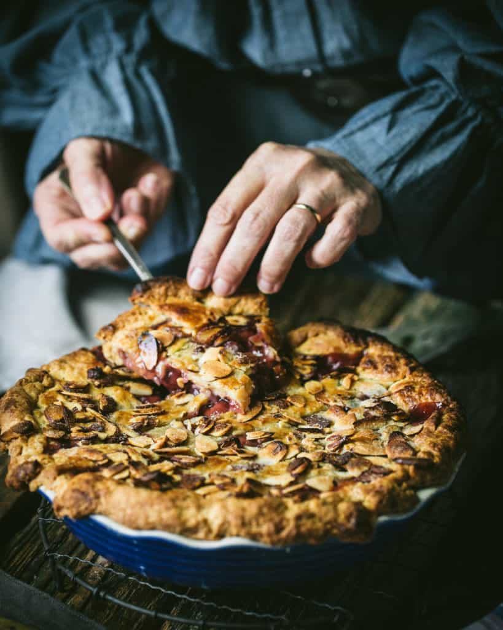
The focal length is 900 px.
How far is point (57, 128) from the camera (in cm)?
79.6
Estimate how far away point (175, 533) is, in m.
0.472
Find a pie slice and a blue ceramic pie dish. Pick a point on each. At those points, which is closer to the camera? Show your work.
Pie slice: pixel (197, 342), depth ≈ 59.8 cm
Blue ceramic pie dish: pixel (231, 552), depth ≈ 47.4 cm
Depths: 47.4 < 59.8
Closer: blue ceramic pie dish
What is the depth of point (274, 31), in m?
0.813
